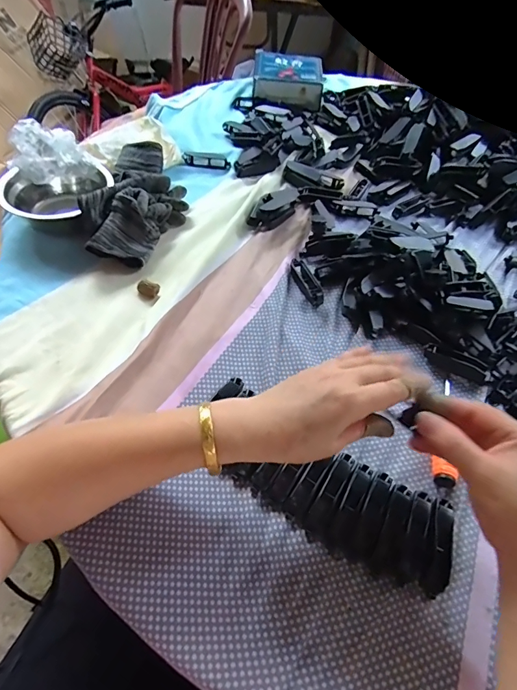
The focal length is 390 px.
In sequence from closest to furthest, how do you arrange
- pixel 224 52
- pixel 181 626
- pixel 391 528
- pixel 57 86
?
1. pixel 181 626
2. pixel 391 528
3. pixel 224 52
4. pixel 57 86

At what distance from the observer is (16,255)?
19.07 inches

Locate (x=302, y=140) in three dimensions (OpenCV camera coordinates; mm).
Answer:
(79, -364, 695)

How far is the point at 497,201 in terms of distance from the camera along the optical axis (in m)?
0.604

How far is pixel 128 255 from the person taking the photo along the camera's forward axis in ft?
1.585

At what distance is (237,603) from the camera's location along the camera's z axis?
29.0cm

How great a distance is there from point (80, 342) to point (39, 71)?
2098 mm

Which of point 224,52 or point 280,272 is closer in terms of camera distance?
point 280,272

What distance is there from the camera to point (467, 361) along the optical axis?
1.384 feet

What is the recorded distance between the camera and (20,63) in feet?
5.979

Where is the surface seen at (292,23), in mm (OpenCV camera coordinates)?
(190, -1789, 2173)

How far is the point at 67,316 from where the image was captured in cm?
44.4

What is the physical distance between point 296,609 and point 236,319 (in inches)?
11.12

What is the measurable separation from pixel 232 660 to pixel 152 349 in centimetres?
27.1

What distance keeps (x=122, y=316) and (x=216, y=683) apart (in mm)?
344

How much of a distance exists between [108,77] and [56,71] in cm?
24.9

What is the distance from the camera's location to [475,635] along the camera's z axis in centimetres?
29.1

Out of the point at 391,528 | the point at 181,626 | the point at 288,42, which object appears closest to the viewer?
the point at 181,626

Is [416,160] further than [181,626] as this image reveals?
Yes

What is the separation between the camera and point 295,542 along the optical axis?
1.044 ft

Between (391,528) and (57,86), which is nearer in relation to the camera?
(391,528)

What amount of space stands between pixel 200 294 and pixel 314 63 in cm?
70.5

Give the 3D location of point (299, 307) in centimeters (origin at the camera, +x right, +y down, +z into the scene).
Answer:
(5.0, -4.5, 47.0)
